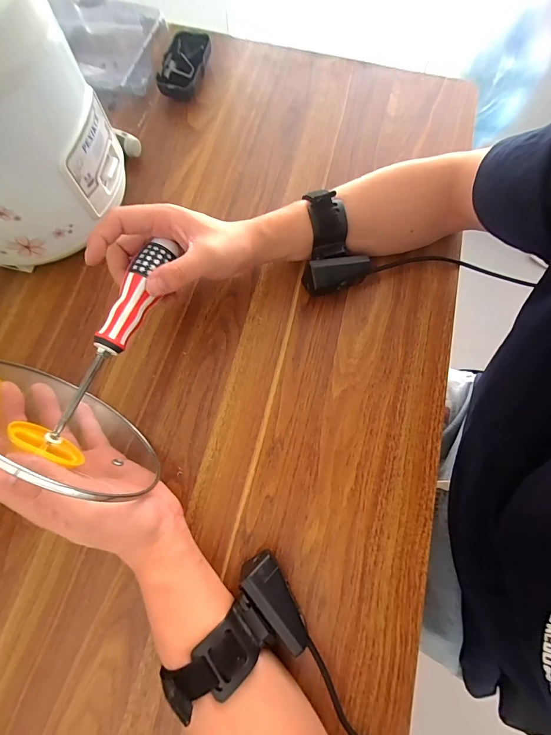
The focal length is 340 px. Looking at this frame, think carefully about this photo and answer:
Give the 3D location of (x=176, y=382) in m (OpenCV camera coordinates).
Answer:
(-0.102, 0.016, 0.351)

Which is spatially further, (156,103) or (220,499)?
(156,103)

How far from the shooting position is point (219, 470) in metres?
0.326

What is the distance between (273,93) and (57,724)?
2.455ft

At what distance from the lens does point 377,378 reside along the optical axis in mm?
356

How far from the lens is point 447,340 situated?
0.369 m

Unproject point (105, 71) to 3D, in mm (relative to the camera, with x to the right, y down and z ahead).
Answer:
(-249, -434, 497)

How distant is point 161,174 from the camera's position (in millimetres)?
438

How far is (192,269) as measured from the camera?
0.283 metres

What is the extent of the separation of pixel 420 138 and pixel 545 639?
1.778 ft

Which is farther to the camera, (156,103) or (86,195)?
(156,103)

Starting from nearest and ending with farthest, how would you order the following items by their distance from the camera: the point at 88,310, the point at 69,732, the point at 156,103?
the point at 69,732
the point at 88,310
the point at 156,103

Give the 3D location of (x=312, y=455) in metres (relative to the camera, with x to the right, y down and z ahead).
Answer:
(0.037, 0.086, 0.331)

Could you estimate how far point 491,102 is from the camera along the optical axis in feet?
3.551

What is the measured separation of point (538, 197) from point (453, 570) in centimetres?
36.1

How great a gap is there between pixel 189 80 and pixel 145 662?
67.5cm

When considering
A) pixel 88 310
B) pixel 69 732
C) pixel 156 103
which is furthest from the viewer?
pixel 156 103

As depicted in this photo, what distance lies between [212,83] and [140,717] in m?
0.730

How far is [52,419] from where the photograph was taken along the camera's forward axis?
295mm

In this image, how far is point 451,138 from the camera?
45.5cm

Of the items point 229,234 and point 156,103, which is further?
point 156,103

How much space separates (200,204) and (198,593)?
41.5 cm

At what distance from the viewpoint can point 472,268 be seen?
404 millimetres
